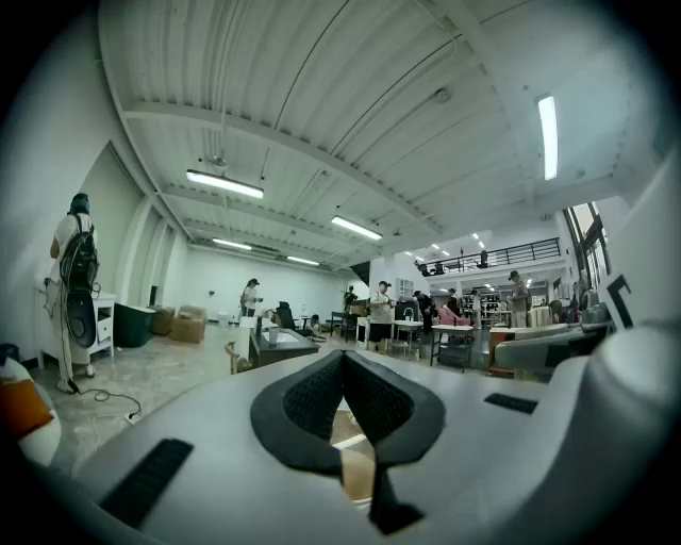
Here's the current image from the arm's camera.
the depth at the spot at pixel 365,157? Measure in metres. Just the number.
Answer:
1.72
Depth of the spot at pixel 382,221 from the viewer? Measure in metres. Just the number.
Answer:
3.24
What depth would a depth sensor at the camera report for the spot at pixel 376,159? Measure in metres. Just the number.
Answer:
1.73
How far apart are the spot at pixel 449,190 and the spot at pixel 437,215 in real space, point to point? Measure in metres. Just the number.
Answer:
0.77
distance camera the spot at pixel 229,197
Measure in metres. Just the number.
Answer:
2.53
Please report the distance between the lens and the spot at pixel 449,190. Measure in metres. Just the number.
Answer:
2.02
Find the distance between the spot at pixel 425,204 and the camera. Measure in metres. Just the number.
Answer:
2.49
how far apart the spot at pixel 376,159 and the spot at pixel 382,221
Measure in metres. Just the number.
Answer:
1.61
